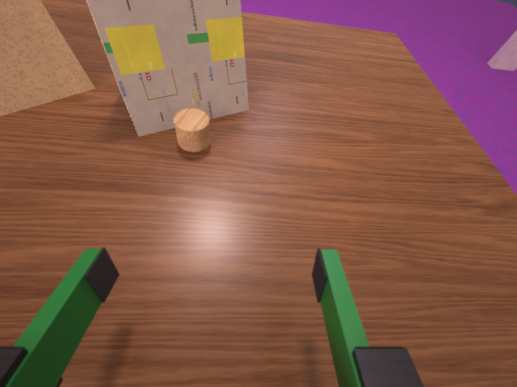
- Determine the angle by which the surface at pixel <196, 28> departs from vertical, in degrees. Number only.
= 21
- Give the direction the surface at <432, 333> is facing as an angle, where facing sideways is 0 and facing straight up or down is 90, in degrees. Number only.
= 90
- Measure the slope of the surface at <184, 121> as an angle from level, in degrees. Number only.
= 0
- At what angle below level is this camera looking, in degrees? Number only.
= 55
